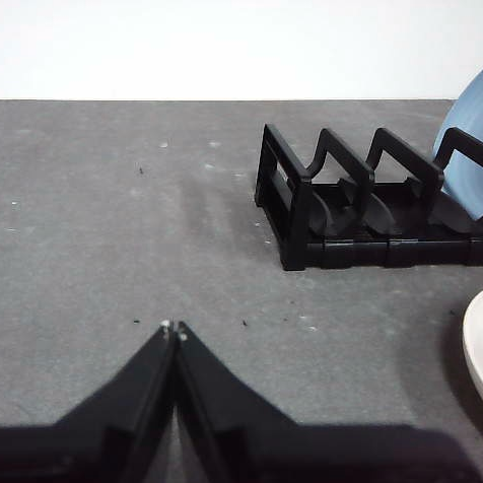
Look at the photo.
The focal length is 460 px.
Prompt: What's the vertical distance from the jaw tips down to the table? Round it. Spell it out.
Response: five inches

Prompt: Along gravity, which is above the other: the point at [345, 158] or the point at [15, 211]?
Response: the point at [345, 158]

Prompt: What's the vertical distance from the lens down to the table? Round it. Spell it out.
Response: eight inches

